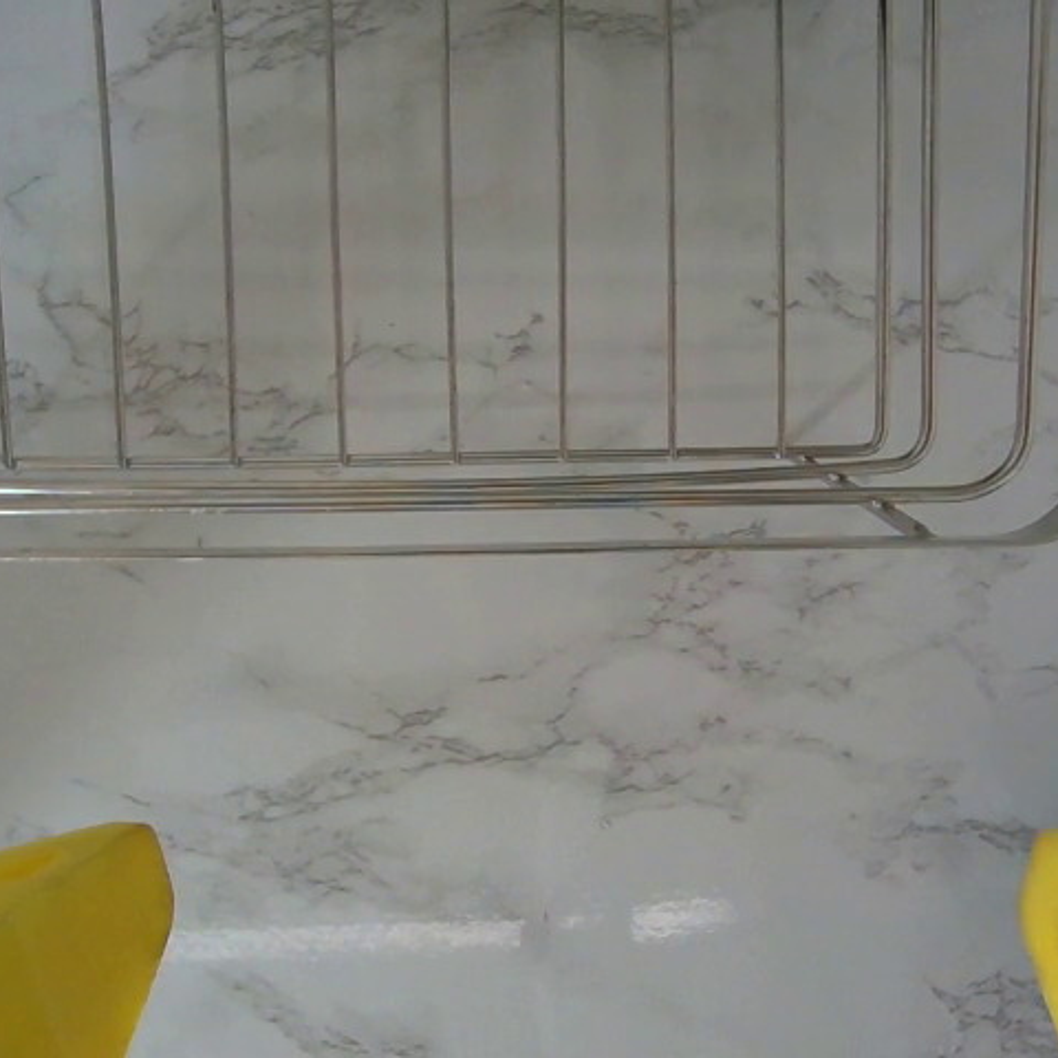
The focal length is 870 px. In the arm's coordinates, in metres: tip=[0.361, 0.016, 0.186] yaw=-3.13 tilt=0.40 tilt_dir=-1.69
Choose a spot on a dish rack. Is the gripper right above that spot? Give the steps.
Dish rack: pixel (45, 494)
Going straight down, the gripper lands at: (567, 634)
Error right in the image ≈ -0.157 m
Error up in the image ≈ 0.043 m
Image right, in the arm's axes = (cos(yaw), sin(yaw)) = (cos(-3.13), sin(-3.13)) = (-1.000, -0.012)
Image up, in the arm's axes = (-sin(yaw), cos(yaw)) = (0.012, -1.000)
Move = error right × image right + error up × image up = -0.157 × (-1.000, -0.012) + 0.043 × (0.012, -1.000) = (0.158, -0.041) m
Goal = tip + move = (0.361, 0.016) + (0.158, -0.041) = (0.519, -0.025) m
Length of the move = √(0.158² + (-0.041)²) = 0.163 m
Lined up (within 0.02 m)? 0.163 ≥ 0.02, so no
